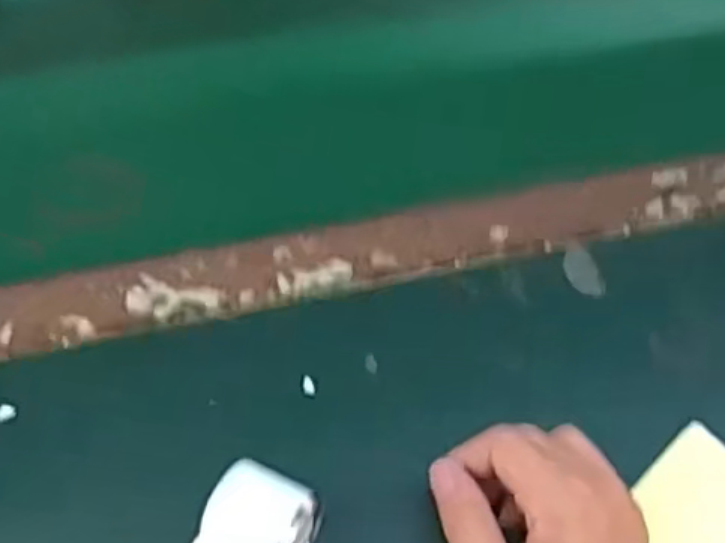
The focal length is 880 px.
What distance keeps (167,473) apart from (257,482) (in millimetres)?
69

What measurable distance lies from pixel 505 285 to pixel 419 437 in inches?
3.97

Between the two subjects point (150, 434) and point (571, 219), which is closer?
point (150, 434)

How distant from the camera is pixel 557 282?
497 mm

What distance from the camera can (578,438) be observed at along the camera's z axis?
419mm

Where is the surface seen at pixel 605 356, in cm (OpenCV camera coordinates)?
(13.4, 4.7, 47.4)

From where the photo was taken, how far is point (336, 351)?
0.48 m

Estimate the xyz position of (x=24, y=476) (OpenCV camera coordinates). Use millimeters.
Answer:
(-162, 100, 454)

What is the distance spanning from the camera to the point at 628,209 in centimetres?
51.6

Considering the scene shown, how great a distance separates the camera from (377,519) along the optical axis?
1.428 ft

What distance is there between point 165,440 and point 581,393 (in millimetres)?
216

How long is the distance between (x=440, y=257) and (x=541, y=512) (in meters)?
0.18

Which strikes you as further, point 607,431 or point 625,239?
point 625,239

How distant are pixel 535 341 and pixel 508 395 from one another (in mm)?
36

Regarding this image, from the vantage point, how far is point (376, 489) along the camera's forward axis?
445 mm

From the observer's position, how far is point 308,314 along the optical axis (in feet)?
1.61

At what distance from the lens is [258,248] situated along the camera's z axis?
1.686 ft

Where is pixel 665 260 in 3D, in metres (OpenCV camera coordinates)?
(0.177, -0.007, 0.499)

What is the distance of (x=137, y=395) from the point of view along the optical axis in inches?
18.63

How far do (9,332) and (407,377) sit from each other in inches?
8.32

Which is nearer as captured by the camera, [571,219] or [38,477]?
[38,477]
